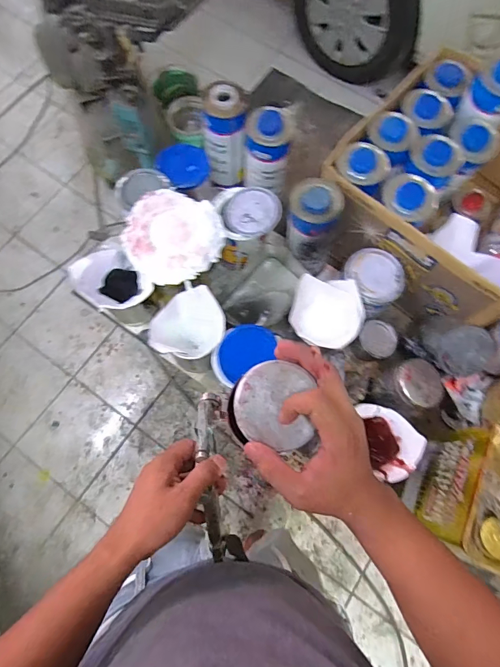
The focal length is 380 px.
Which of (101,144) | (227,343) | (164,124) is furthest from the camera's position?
(164,124)

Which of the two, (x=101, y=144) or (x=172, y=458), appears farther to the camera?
(x=101, y=144)

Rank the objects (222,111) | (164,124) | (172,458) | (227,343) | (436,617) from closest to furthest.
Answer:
(436,617), (172,458), (227,343), (222,111), (164,124)

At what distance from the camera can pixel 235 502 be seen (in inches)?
53.14

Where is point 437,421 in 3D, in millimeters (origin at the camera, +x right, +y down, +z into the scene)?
(351, 165, 717)

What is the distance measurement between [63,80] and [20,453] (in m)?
1.31

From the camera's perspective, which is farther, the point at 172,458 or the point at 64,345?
the point at 64,345

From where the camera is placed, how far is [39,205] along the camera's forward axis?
1.77 metres

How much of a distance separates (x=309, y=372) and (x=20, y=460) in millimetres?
1431

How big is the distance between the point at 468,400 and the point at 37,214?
6.108 ft

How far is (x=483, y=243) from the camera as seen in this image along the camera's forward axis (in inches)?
28.72

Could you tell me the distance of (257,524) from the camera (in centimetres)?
130.3

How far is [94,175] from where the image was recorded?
1.66m

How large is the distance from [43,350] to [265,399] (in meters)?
1.47

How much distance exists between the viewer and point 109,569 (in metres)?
0.33

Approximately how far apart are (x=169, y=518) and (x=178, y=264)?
390 millimetres

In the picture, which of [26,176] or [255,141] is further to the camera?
[26,176]

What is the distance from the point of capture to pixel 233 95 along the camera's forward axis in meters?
0.69

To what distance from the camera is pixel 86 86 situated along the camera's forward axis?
1316 mm

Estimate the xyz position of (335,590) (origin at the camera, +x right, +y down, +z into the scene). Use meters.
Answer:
(0.289, 0.867, 1.291)

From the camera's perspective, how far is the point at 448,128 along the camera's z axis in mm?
687

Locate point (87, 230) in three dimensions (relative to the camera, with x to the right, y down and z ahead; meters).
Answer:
(-0.713, -0.451, 1.684)

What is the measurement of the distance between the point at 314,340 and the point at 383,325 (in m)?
0.17
